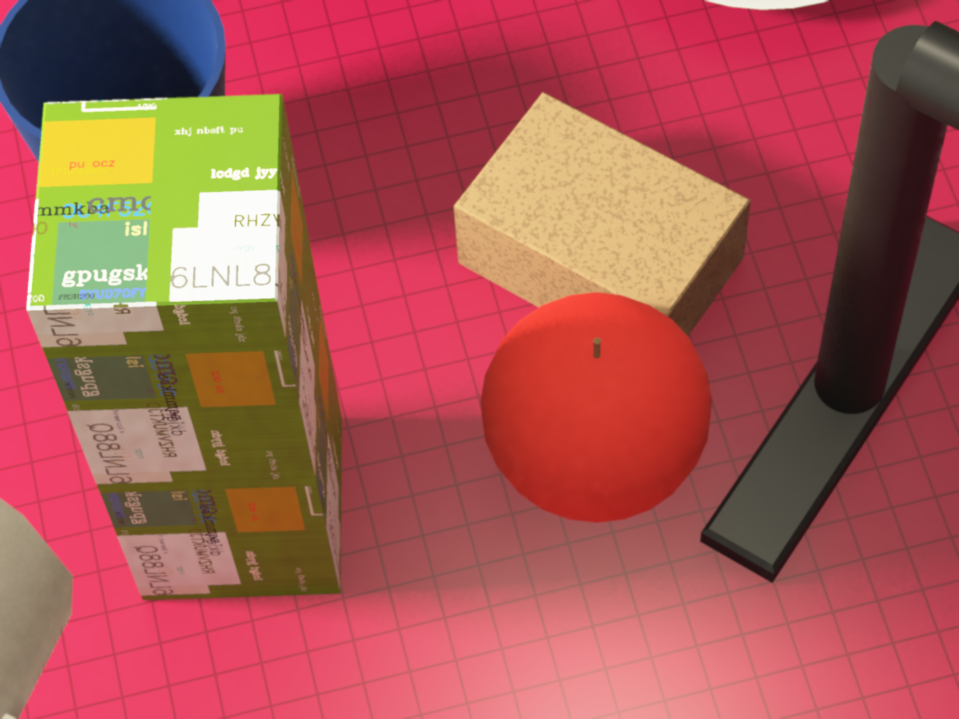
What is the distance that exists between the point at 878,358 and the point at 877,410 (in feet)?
0.134

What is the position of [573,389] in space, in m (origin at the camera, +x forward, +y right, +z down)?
(0.811, 0.032, 0.010)

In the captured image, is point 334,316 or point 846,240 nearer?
point 846,240

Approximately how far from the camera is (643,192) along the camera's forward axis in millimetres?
886

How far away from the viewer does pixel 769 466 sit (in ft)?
2.831

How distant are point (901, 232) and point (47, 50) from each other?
331 mm

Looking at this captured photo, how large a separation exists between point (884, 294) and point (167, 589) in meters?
0.271

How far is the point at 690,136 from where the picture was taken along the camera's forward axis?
948 millimetres

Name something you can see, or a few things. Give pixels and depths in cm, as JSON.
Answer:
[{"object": "box", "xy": [192, 340], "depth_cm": 69.5}]

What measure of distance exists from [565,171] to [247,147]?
21.5 centimetres

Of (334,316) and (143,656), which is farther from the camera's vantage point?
(334,316)

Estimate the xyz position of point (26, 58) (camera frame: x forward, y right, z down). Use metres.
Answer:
(0.884, -0.167, -0.111)

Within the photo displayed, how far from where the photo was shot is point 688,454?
2.715ft

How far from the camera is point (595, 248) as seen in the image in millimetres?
875

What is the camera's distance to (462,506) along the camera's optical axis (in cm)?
87.3

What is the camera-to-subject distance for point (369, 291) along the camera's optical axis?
91.8cm

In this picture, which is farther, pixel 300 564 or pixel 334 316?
pixel 334 316

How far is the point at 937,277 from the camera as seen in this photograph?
35.37 inches
